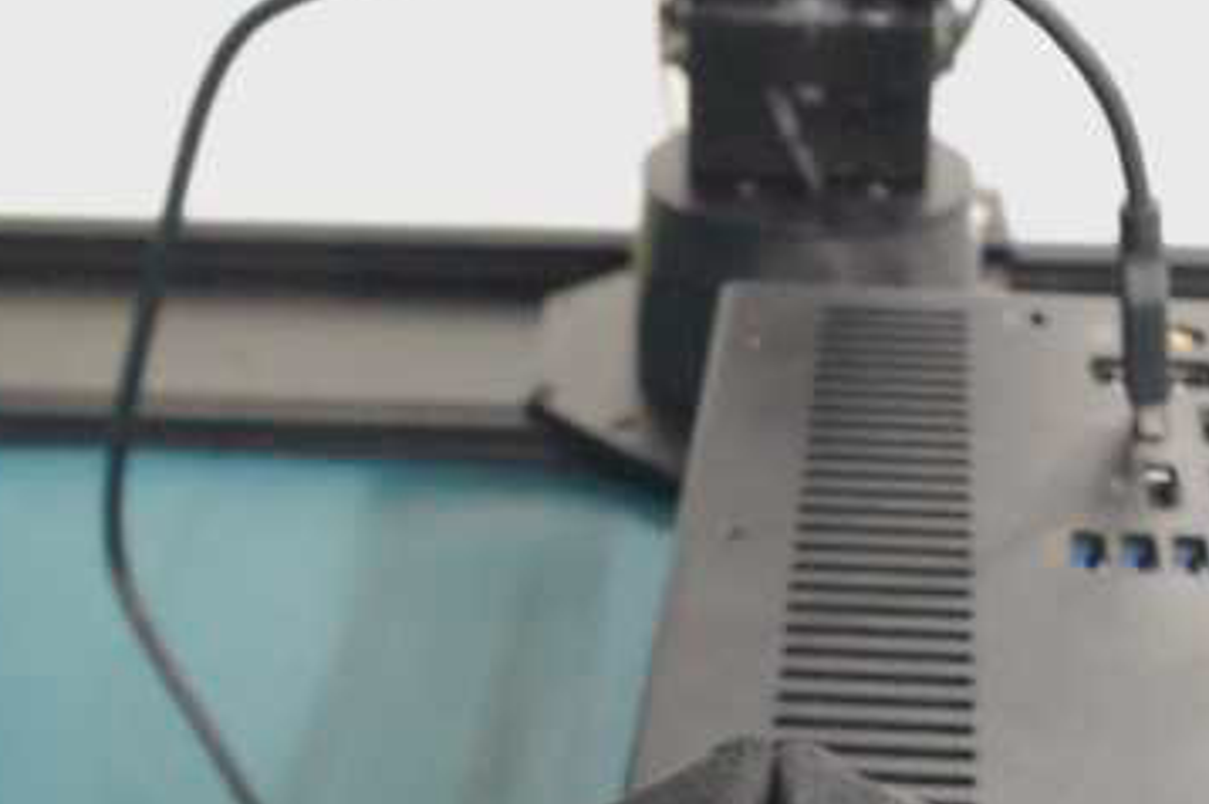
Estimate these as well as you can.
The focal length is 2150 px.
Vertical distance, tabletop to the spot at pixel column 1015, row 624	20.6 centimeters
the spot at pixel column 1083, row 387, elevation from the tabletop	20.4 centimeters
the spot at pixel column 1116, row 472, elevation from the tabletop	20.4 centimeters
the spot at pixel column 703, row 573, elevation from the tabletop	20.6 centimeters
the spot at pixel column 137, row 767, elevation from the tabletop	0.0 centimeters
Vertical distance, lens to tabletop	38.6 centimeters
